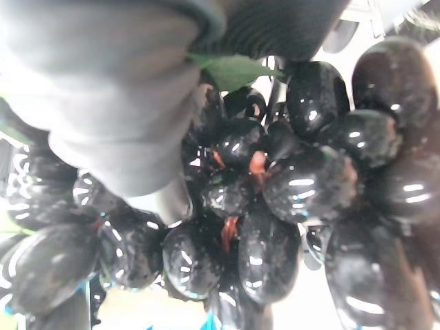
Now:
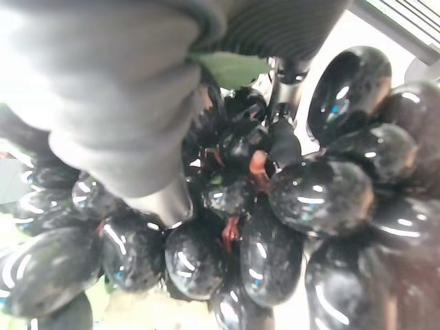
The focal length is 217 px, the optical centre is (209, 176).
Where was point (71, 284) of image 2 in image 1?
on the gripper
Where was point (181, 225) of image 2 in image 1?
moved
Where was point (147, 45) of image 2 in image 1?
on the gripper
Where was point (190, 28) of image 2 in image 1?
on the gripper
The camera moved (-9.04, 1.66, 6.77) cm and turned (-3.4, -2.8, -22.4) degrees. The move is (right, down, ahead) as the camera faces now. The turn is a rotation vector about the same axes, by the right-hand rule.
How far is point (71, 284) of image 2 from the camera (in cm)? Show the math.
In image 1: it moves with the camera, so can't triangulate
Depth by eye ≈ 6.7 cm
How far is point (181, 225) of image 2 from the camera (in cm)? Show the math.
In image 1: it moved, so can't triangulate
Depth by eye ≈ 7.7 cm
